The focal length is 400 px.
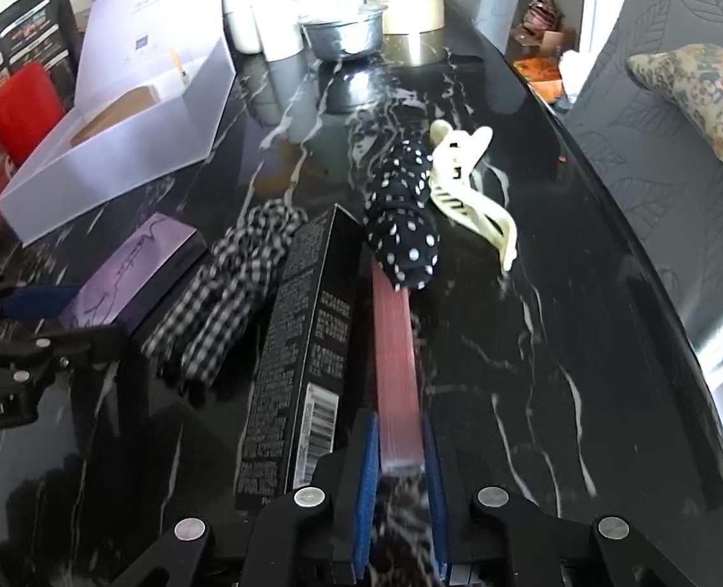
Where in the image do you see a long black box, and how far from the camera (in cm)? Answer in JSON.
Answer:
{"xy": [306, 354], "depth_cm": 11.8}

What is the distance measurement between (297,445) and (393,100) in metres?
0.270

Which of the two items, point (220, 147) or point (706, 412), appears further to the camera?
point (220, 147)

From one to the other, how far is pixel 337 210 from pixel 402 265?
3.6 cm

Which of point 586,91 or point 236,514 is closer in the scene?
point 236,514

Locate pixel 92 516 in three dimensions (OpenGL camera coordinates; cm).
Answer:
(-11.9, -9.2, -12.1)

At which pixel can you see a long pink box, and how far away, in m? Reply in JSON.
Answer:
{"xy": [393, 345], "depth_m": 0.131}

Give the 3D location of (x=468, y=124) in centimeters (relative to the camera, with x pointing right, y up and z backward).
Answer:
(7.1, 11.8, -24.8)

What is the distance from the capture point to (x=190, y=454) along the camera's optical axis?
0.441 feet

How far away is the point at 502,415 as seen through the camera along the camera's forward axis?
12.4 cm

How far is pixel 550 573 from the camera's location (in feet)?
0.155

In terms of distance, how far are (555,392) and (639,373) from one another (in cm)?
3.8

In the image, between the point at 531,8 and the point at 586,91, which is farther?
the point at 531,8

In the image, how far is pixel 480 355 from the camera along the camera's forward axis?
14.0cm

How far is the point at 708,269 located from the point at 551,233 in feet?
0.625

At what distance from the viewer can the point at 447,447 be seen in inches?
3.54

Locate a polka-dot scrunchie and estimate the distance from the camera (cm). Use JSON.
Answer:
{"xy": [406, 225], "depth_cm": 14.9}

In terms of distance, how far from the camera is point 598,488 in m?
0.101

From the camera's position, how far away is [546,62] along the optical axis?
1.653 meters

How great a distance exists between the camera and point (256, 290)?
6.13 inches
